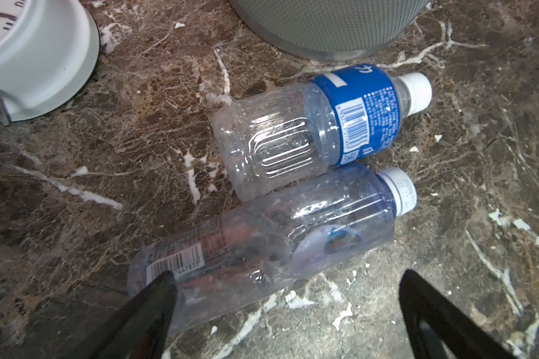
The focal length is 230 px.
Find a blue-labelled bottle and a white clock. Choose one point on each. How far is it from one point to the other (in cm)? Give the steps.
Blue-labelled bottle: pixel (289, 132), depth ≈ 14.2 cm
White clock: pixel (29, 29), depth ≈ 14.9 cm
Offset in the image plane ≈ 17.8 cm
Depth offset = 14.9 - 14.2 = 0.7 cm
Total distance = √(offset in the image plane² + depth offset²) = √(17.8² + 0.7²) = 17.8 cm
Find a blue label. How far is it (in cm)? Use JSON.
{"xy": [360, 92], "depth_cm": 14.8}
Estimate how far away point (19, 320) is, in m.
0.154
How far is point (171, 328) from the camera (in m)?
0.125
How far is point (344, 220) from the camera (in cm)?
13.8
